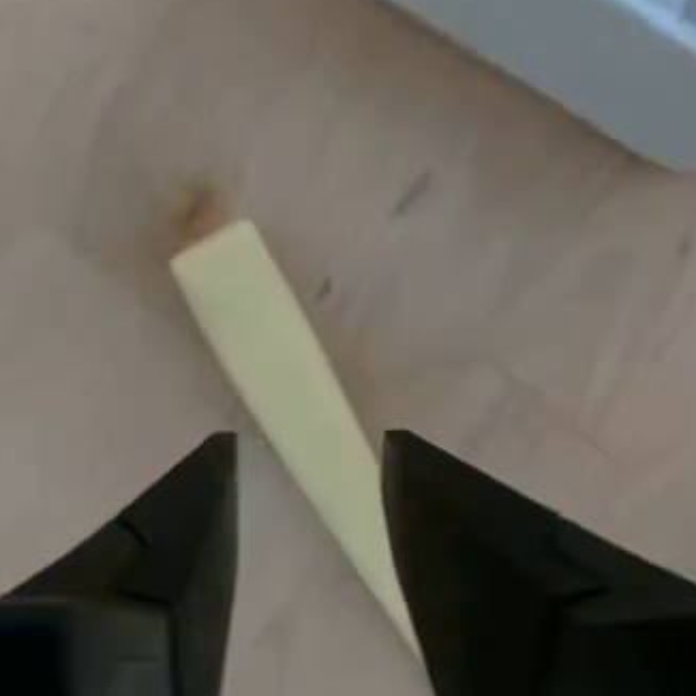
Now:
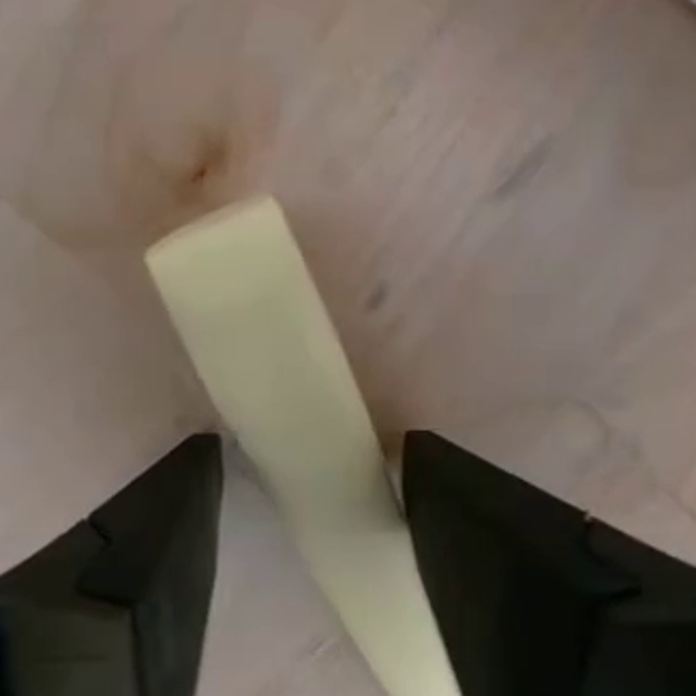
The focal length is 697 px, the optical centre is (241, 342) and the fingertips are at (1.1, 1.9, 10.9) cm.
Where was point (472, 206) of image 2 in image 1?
[381, 220]
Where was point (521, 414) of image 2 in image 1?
[442, 369]
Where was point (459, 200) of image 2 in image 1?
[372, 216]
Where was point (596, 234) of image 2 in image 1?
[472, 234]
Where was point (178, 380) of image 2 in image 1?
[193, 358]
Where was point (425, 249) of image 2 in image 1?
[353, 253]
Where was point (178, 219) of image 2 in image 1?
[185, 244]
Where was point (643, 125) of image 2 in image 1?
[492, 158]
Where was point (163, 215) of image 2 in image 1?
[173, 244]
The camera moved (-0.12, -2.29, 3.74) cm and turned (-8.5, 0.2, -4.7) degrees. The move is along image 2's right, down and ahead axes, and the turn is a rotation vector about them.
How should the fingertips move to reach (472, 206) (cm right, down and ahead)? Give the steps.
Same point in image 1: (381, 220)
Lens distortion: small
Without the rotation = (381, 220) rotated by (8.5, -0.2, 4.7) degrees = (398, 122)
Shift in y = 122 - 206 = -84 px
Pixels from centre = 122 - 342 = -220 px
Depth = (focal length * move down - pixels from centre * move ahead) / shift = (697 * (-2.29) - (-220) * 3.74) / (-84) = (-1596.13 - (-822.8)) / (-84) = -773.33 / (-84) = 9.2 cm
Right of the camera = (x - centre x) * depth / focal length = (472 - 241) * 9.2 / 697 = 3.0 cm
Down from the camera = (y - centre y) * depth / focal length = (206 - 342) * 9.2 / 697 = -1.8 cm
From the fingertips = (right, down, depth) - fingertips = (3.0, -1.8, 9.2) - (1.1, 1.9, 10.9) = (1.9, -3.7, -1.7) cm
Between the fingers? no
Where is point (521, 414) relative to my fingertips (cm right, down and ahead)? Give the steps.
Same point in image 1: (442, 369)
Lens distortion: small
Without the rotation = (442, 369) rotated by (8.5, -0.2, 4.7) degrees = (441, 282)
Shift in y = 282 - 414 = -132 px
Pixels from centre = 282 - 342 = -60 px
Depth = (focal length * move down - pixels from centre * move ahead) / shift = (697 * (-2.29) - (-60) * 3.74) / (-132) = (-1596.13 - (-224.4)) / (-132) = -1371.73 / (-132) = 10.4 cm
Right of the camera = (x - centre x) * depth / focal length = (521 - 241) * 10.4 / 697 = 4.2 cm
Down from the camera = (y - centre y) * depth / focal length = (414 - 342) * 10.4 / 697 = 1.1 cm
From the fingertips = (right, down, depth) - fingertips = (4.2, 1.1, 10.4) - (1.1, 1.9, 10.9) = (3.1, -0.8, -0.5) cm
Between the fingers? maybe
